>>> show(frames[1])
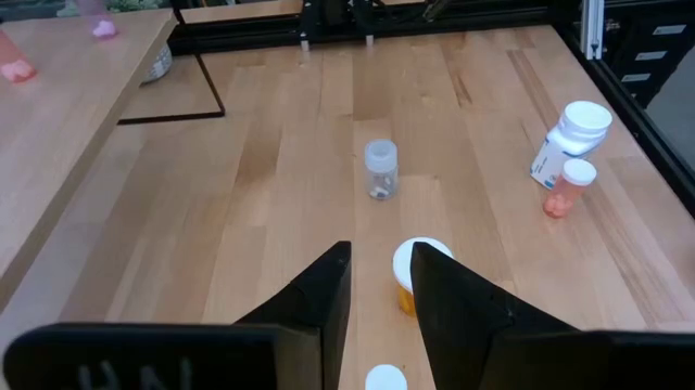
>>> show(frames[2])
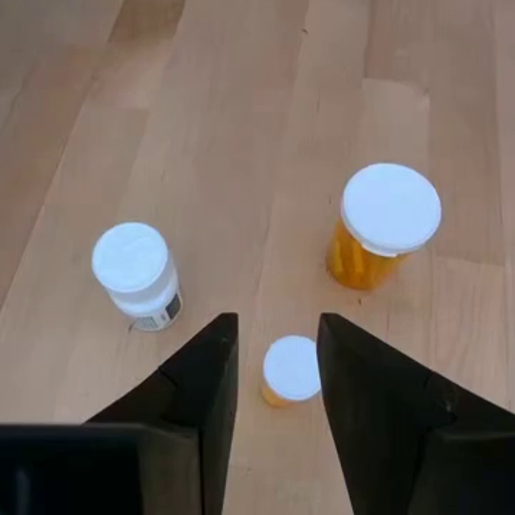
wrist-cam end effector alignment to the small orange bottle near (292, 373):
Right by 15 millimetres, down by 56 millimetres.
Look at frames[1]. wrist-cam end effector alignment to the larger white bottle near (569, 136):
Right by 192 millimetres, up by 0 millimetres.
